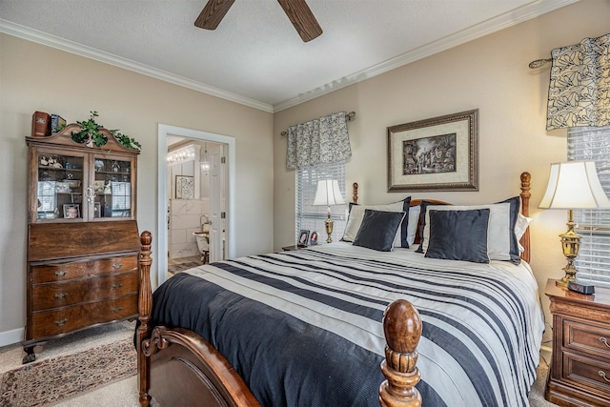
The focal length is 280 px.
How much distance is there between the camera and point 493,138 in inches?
98.7

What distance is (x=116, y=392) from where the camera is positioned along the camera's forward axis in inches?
74.8

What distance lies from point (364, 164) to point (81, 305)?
10.3 feet

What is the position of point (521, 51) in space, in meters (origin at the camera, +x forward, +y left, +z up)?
(2.36, -1.81, 1.26)

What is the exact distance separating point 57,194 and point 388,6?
334cm

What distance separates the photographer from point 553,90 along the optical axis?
2135mm

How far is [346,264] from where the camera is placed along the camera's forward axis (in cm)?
192

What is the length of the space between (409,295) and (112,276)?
105 inches

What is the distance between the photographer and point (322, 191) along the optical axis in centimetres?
337

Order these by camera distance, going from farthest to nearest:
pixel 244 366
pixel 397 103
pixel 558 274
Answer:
pixel 397 103, pixel 558 274, pixel 244 366

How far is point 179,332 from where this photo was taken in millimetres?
1351

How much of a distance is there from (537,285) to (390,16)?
7.88 feet

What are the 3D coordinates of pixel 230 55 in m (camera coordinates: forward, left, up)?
(3.02, 0.80, 1.57)

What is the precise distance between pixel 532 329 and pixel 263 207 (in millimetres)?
3571

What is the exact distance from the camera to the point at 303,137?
4062mm

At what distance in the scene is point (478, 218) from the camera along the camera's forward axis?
2.09m

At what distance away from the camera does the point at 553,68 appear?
7.04 ft

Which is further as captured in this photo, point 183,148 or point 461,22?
point 183,148

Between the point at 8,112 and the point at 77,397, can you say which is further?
the point at 8,112

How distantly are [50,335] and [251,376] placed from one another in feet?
7.74

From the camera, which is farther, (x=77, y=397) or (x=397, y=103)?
(x=397, y=103)

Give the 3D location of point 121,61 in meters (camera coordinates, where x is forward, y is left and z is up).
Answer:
(3.12, 2.02, 1.56)

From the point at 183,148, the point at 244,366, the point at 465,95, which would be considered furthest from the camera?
the point at 183,148
